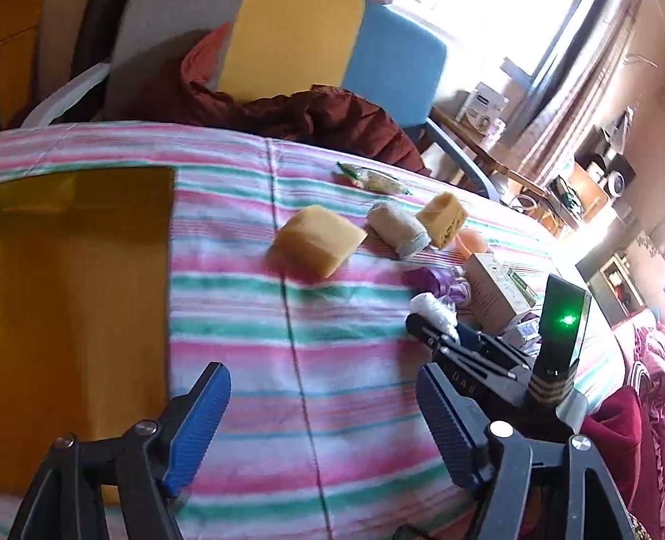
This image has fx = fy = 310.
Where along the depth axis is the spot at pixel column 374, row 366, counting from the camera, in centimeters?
roughly 24.7 centimeters

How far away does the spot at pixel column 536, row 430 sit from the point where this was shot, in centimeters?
roughly 14.2 centimeters

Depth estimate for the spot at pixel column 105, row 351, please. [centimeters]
roughly 17.2 centimeters

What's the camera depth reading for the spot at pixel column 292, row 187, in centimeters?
roughly 38.6 centimeters

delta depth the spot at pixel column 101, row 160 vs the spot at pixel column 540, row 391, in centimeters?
roughly 14.8 centimeters

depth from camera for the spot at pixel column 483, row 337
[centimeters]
roughly 26.1 centimeters

